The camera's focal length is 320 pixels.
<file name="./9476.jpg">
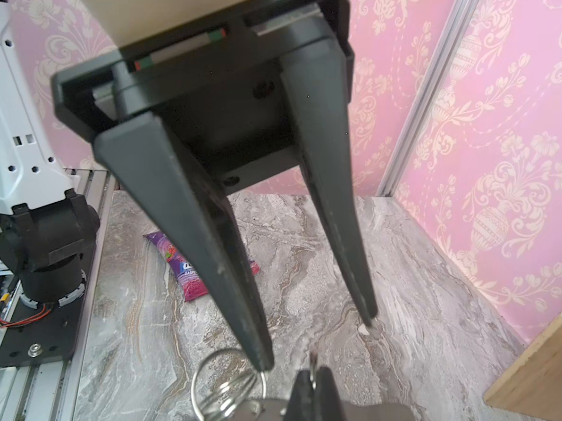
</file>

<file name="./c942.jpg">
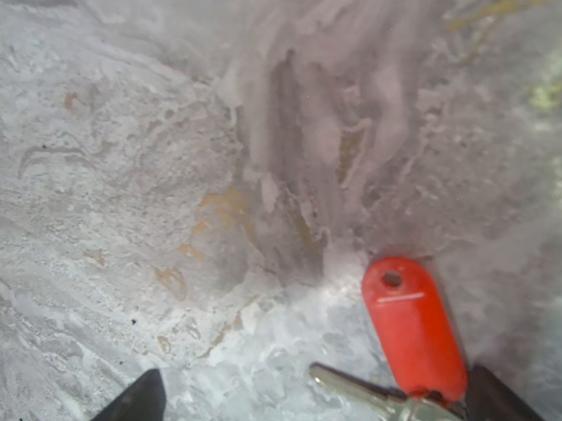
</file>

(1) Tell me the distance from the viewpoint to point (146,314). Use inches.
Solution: 5.9
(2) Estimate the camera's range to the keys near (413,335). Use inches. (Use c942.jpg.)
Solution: 3.5
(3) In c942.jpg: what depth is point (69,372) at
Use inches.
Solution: 7.8
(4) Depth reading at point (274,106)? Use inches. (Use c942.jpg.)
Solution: 3.6
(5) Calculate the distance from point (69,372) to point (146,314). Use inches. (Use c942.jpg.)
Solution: 3.5
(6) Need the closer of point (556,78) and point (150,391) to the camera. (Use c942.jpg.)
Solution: point (556,78)
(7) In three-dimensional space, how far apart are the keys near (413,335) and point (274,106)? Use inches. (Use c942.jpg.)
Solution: 2.9
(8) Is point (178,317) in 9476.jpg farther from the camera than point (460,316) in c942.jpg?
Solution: yes
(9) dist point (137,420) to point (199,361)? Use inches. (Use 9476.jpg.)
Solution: 3.4
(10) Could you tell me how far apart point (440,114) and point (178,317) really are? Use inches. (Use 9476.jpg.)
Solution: 29.7
